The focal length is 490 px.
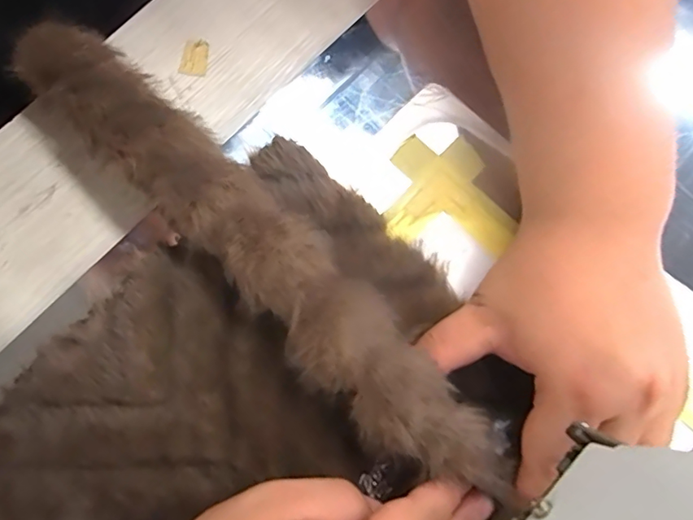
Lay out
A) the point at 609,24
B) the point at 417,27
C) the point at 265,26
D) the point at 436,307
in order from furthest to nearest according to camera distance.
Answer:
1. the point at 417,27
2. the point at 265,26
3. the point at 436,307
4. the point at 609,24

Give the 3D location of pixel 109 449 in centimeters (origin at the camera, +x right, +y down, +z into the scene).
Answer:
(-12.1, 9.7, 23.2)

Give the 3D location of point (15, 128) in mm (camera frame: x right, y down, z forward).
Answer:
(-212, -84, 287)

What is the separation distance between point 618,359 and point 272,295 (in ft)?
0.504

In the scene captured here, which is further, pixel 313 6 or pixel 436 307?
pixel 313 6

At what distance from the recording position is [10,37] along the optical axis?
25.0cm

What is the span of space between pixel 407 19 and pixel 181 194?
0.796 ft

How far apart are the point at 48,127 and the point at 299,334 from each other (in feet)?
0.714

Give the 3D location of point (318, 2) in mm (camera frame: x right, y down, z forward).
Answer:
(-21, -178, 343)

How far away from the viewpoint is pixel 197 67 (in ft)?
1.039

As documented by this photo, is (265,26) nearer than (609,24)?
No

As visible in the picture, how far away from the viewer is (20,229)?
277 mm

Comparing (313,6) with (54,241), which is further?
(313,6)

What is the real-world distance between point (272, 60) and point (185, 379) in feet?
0.706

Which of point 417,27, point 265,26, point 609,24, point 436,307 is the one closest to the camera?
point 609,24

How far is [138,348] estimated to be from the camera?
0.789 feet

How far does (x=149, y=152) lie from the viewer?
9.33 inches

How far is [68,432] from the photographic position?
0.755 ft

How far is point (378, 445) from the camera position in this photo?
0.754 feet

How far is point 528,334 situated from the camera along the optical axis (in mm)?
246

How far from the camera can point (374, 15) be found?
0.402m

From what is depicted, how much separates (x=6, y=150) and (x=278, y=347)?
0.214 meters

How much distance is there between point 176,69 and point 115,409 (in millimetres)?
217
